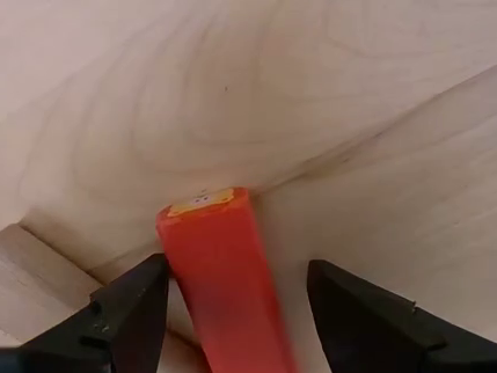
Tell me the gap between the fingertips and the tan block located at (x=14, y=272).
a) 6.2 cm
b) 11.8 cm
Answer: a
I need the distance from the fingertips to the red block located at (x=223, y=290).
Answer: 1.5 cm
